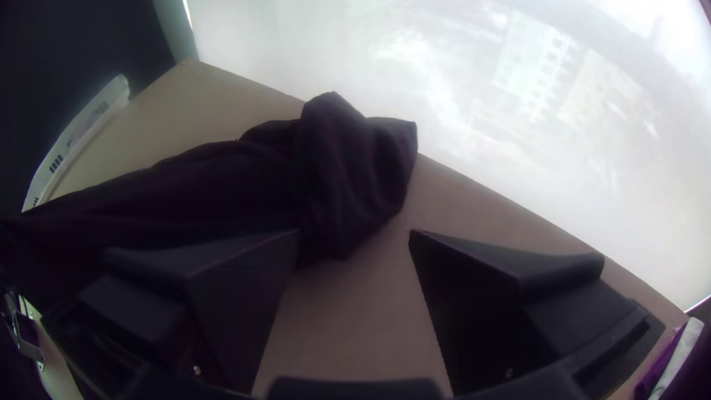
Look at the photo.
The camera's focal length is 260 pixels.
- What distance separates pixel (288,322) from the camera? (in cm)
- approx. 15.5 cm
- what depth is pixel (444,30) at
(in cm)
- approx. 27.9 cm
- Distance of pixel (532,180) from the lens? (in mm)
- approx. 316 mm
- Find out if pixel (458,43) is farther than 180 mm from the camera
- yes
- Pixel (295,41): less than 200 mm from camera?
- no
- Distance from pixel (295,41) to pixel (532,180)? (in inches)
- approx. 19.1 in
